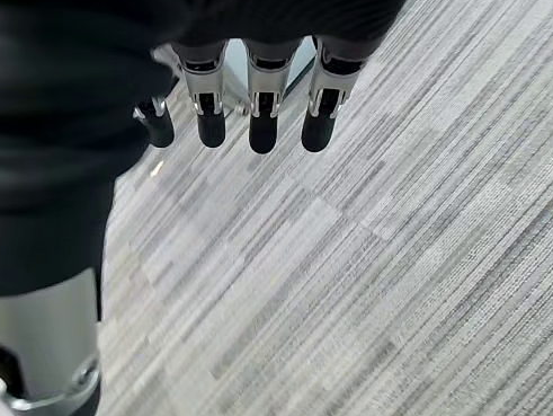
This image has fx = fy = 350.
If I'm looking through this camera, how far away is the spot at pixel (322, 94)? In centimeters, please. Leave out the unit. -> 14.5
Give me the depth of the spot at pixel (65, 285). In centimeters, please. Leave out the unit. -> 6.7
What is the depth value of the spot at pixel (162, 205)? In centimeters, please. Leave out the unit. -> 103.6
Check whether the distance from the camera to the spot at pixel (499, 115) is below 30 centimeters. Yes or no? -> No.
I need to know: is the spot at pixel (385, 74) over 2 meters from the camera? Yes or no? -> No.
